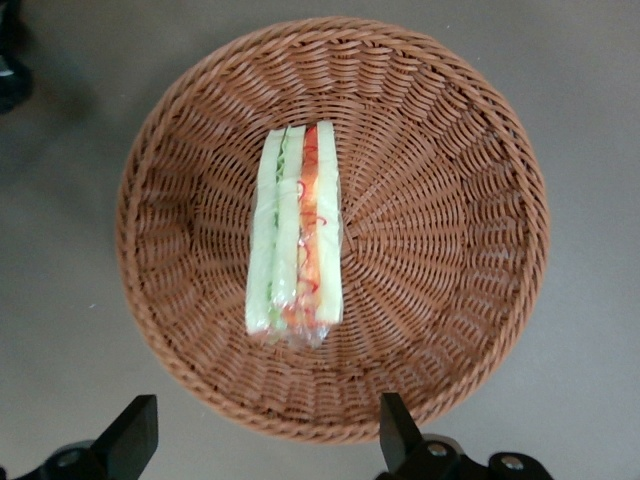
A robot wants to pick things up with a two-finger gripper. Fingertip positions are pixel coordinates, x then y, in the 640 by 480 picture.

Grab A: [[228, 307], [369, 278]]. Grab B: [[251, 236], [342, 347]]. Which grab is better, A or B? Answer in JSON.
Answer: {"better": "A", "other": "slips"}

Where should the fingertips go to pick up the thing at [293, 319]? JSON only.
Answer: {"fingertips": [[236, 263], [354, 257]]}

